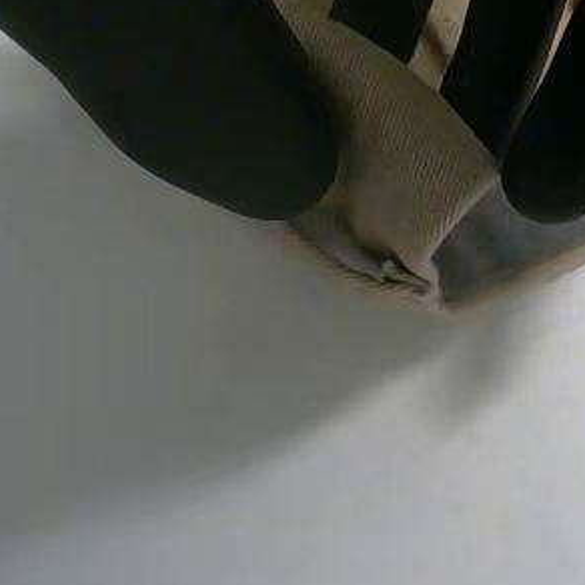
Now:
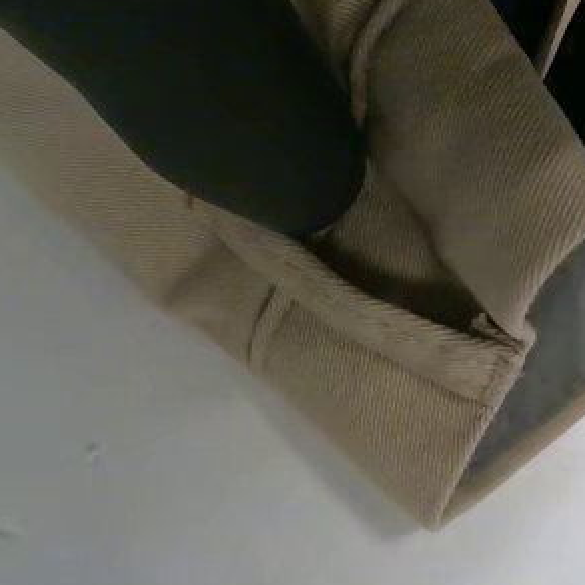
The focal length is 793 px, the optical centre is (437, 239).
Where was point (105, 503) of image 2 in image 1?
out of view
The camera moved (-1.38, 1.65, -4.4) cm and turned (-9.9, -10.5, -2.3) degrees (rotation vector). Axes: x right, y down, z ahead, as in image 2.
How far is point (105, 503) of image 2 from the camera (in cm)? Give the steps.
Same point in image 1: out of view, so can't triangulate
Depth ≈ 11.9 cm
